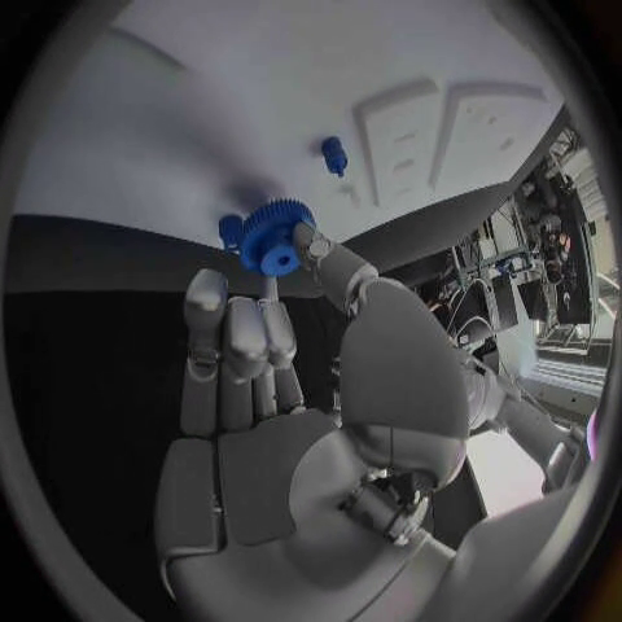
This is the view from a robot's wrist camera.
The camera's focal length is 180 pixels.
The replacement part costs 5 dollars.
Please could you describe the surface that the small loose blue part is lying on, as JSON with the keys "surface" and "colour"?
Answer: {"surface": "smooth panel or tabletop with molded recesses", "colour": "white"}
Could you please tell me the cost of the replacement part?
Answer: The replacement part costs 5 dollars.
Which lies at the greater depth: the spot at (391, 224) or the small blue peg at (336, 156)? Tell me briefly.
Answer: The spot at (391, 224) is further.
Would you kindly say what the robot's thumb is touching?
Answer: A large blue gear
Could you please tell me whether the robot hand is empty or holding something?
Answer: Holding something
